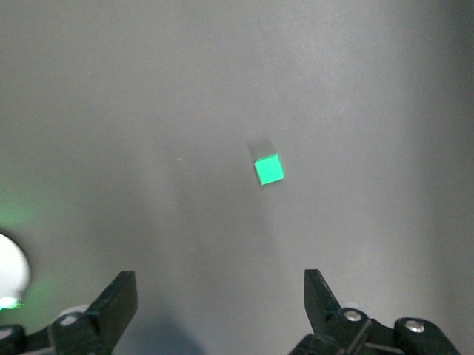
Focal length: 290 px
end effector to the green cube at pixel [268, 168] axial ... 0.29 m
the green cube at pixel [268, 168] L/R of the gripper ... Right
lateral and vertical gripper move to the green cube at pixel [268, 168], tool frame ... Right: 0.05 m, up: 0.06 m
